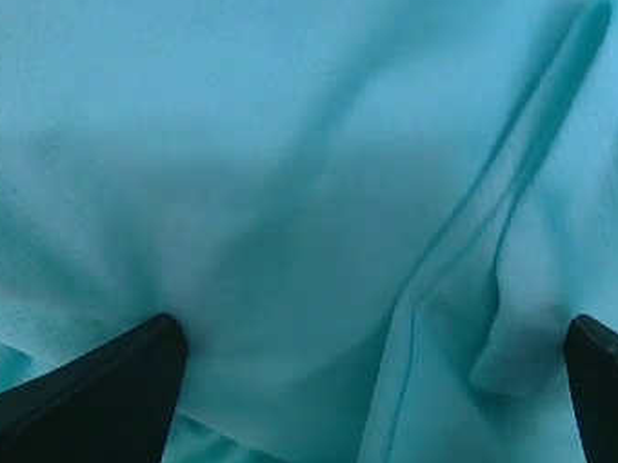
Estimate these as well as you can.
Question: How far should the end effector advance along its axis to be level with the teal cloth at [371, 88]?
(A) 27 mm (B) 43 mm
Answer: (A) 27 mm

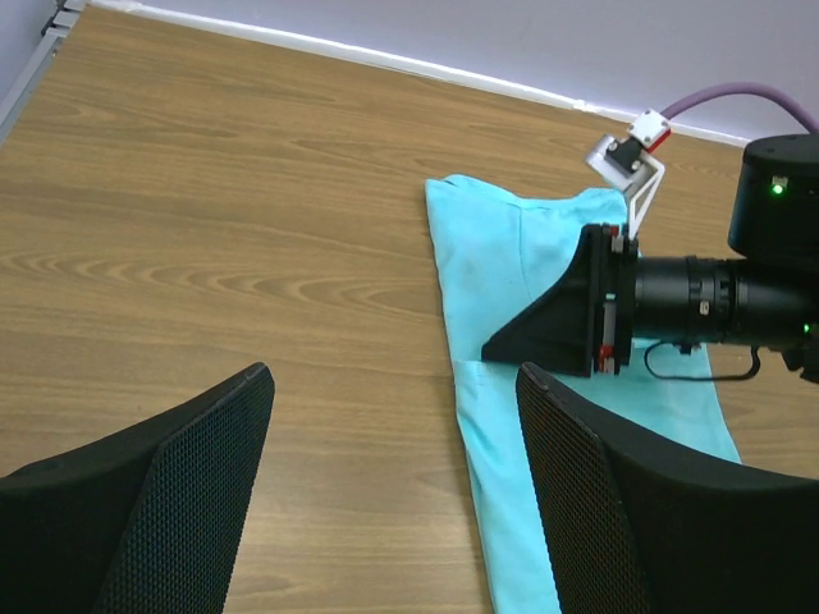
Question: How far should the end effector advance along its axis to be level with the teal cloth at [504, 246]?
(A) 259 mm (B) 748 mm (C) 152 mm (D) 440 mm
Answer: (A) 259 mm

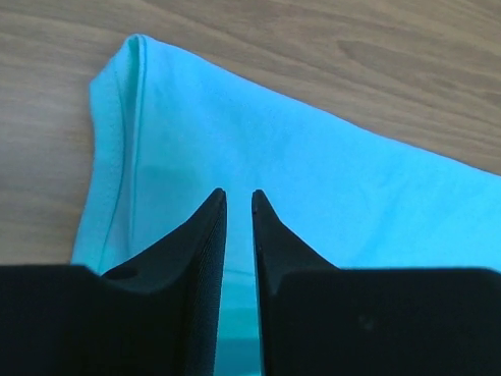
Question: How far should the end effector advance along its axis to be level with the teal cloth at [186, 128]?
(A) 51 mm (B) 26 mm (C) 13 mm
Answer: (A) 51 mm

